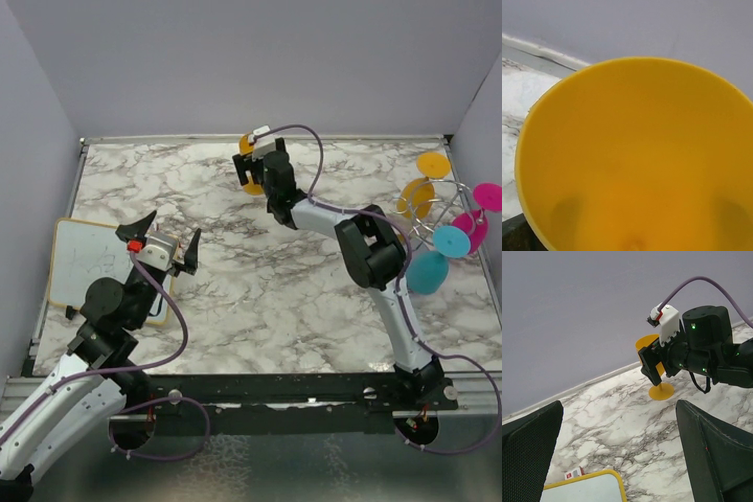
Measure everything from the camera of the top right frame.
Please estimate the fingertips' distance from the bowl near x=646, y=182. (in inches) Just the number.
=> 0.3
